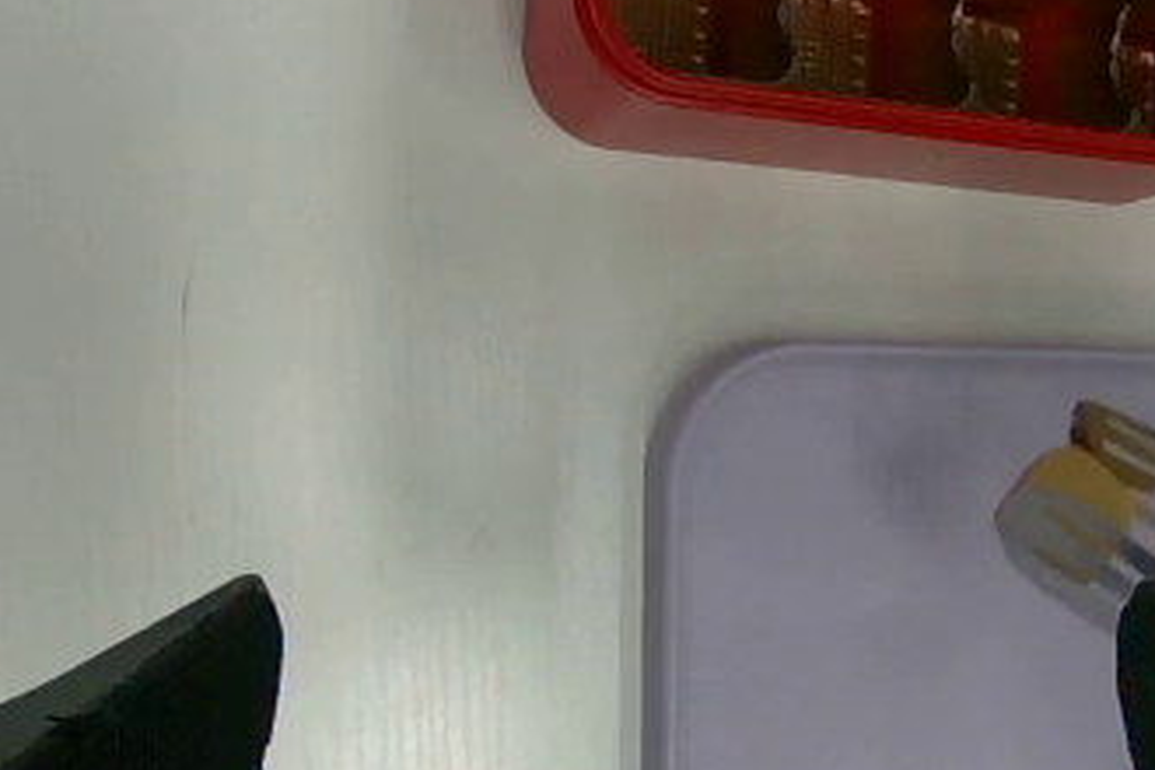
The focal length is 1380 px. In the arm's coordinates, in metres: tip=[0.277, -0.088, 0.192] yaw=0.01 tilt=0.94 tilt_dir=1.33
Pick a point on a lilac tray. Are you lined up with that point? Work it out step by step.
Lilac tray: pixel (831, 663)
Spot straight below the gripper: (453, 550)
Error right in the image ≈ 0.095 m
Error up in the image ≈ -0.030 m
Image right, in the arm's axes = (cos(yaw), sin(yaw)) = (cos(0.01), sin(0.01)) = (1.000, 0.010)
Image up, in the arm's axes = (-sin(yaw), cos(yaw)) = (-0.010, 1.000)
Move = error right × image right + error up × image up = 0.095 × (1.000, 0.010) + (-0.030) × (-0.010, 1.000) = (0.095, -0.029) m
Goal = tip + move = (0.277, -0.088) + (0.095, -0.029) = (0.372, -0.117) m
Length of the move = √(0.095² + (-0.029)²) = 0.099 m
Lined up (within 0.02 m)? 0.099 ≥ 0.02, so no
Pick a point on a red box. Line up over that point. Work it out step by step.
Red box: pixel (901, 141)
Spot straight below the gripper: (453, 550)
Error right in the image ≈ 0.090 m
Error up in the image ≈ 0.091 m
Image right, in the arm's axes = (cos(yaw), sin(yaw)) = (cos(0.01), sin(0.01)) = (1.000, 0.010)
Image up, in the arm's axes = (-sin(yaw), cos(yaw)) = (-0.010, 1.000)
Move = error right × image right + error up × image up = 0.090 × (1.000, 0.010) + 0.091 × (-0.010, 1.000) = (0.089, 0.092) m
Goal = tip + move = (0.277, -0.088) + (0.089, 0.092) = (0.366, 0.004) m
Length of the move = √(0.089² + 0.092²) = 0.128 m
Lined up to begin with (within 0.02 m)? 0.128 ≥ 0.02, so no
